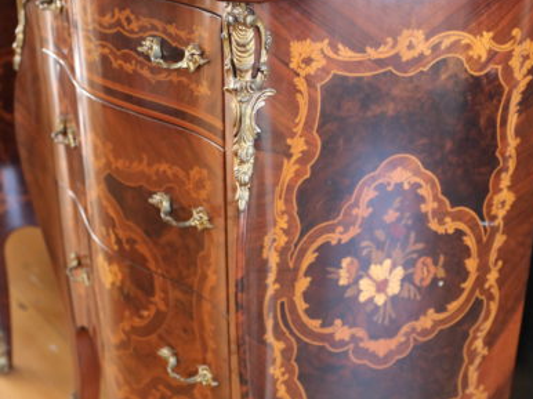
Quick one: depth of the drawer front near <163, 355> in m? Digits only.
1.70

From the gilt brass corner mount near <245, 86>, how far is the brass drawer handle near <185, 61> in m? Digits only.
0.10

What's the depth to the gilt brass corner mount near <245, 86> in m? Digits only.
1.40

Estimate how far from the lens the brass drawer handle near <185, 61> is. (in m) Digits only.
1.46

Guess how far point <361, 54> is from the lens. (in m) Digits only.
1.43

At what distance from the camera does point <344, 250> appear in m? Digits only.
1.53

